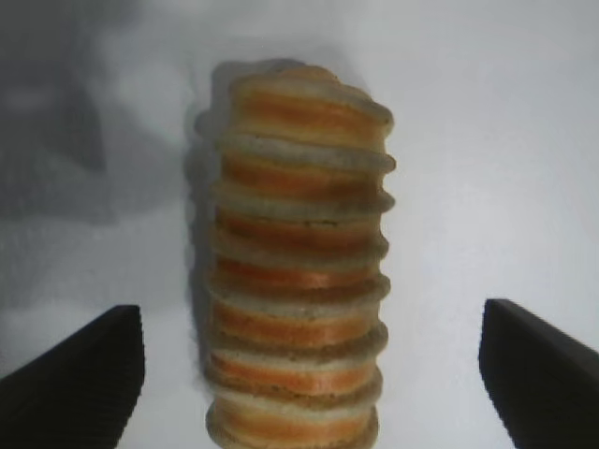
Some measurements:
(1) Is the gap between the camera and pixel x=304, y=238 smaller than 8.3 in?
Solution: yes
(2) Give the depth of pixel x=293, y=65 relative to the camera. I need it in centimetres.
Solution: 14.9 cm
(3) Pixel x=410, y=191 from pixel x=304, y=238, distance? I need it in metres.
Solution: 0.055 m
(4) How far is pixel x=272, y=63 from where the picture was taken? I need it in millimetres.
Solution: 149 mm
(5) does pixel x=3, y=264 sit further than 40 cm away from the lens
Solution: no
